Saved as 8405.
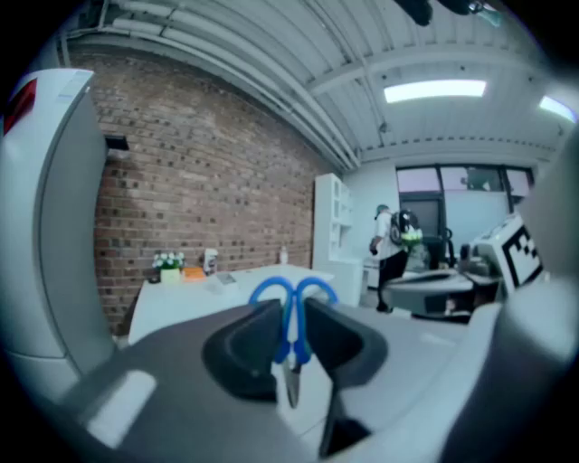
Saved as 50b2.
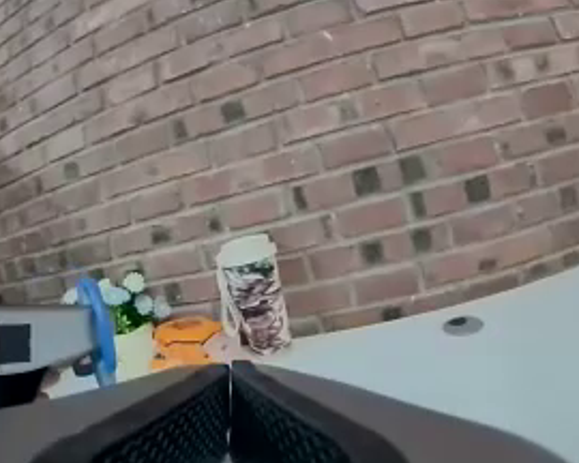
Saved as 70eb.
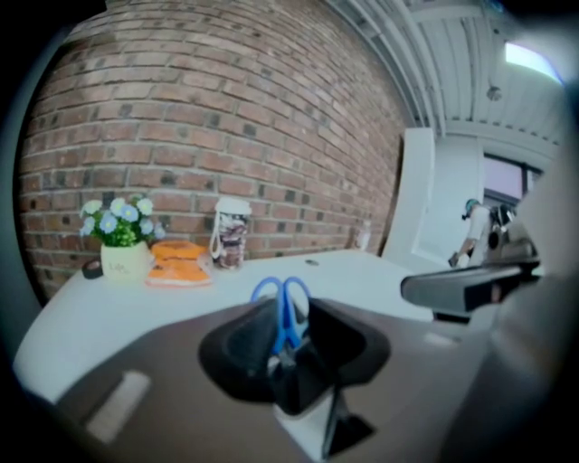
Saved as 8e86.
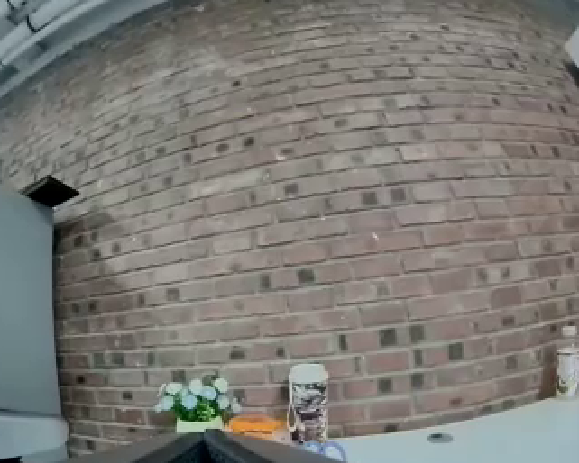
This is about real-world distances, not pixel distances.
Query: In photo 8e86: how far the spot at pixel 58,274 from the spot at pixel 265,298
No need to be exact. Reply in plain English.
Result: Between the spot at pixel 58,274 and the spot at pixel 265,298, the distance is 72 centimetres.
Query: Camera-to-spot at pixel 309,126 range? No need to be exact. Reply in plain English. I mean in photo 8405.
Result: The picture puts the spot at pixel 309,126 at a depth of 156 centimetres.
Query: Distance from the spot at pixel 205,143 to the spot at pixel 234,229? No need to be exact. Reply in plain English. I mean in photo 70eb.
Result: As the crow flies, the spot at pixel 234,229 to the spot at pixel 205,143 is 24 centimetres.
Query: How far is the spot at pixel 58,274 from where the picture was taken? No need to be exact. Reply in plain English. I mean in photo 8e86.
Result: The camera is separated from the spot at pixel 58,274 by 70 centimetres.
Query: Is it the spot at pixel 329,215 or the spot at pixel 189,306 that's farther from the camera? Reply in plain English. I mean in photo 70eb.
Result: Of the spot at pixel 329,215 and the spot at pixel 189,306, the camera is farther from the spot at pixel 329,215.
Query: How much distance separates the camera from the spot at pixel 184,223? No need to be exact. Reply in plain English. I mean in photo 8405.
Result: The distance from the camera to the spot at pixel 184,223 comes out to 77 centimetres.
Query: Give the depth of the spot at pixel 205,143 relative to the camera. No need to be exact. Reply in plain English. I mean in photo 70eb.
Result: The depth of the spot at pixel 205,143 is 28 centimetres.
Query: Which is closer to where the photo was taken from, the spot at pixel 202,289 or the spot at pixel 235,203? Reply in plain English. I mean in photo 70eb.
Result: For the spot at pixel 202,289 versus the spot at pixel 235,203, closer to the camera is the spot at pixel 202,289.
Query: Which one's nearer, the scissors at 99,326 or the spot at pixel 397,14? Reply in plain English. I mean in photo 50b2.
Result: Of the scissors at 99,326 and the spot at pixel 397,14, the camera is closer to the scissors at 99,326.
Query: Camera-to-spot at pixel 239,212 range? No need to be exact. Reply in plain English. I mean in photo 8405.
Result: The distance between the lens and the spot at pixel 239,212 is 108 centimetres.
